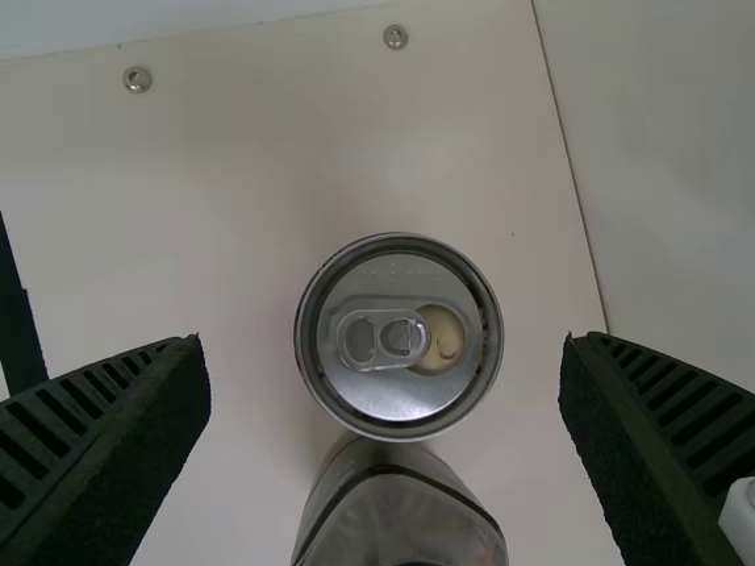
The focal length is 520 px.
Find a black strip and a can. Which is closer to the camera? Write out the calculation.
Black strip: at (21, 358), depth ≈ 25.8 cm
Can: at (399, 319), depth ≈ 13.4 cm
Depths: 13.4 < 25.8
Answer: can
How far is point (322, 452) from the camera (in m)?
0.280
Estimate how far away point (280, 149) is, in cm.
27.8
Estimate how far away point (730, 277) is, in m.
0.210
